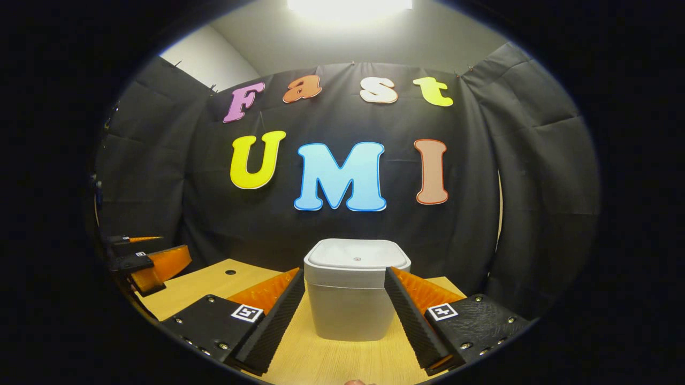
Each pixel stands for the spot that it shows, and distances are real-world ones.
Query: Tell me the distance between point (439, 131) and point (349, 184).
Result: Looks like 0.489 meters.
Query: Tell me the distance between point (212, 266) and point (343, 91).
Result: Looks like 1.211 meters.
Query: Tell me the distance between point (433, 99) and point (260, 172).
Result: Looks like 0.915 meters.
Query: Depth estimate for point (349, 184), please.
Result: Looks like 0.636 meters.
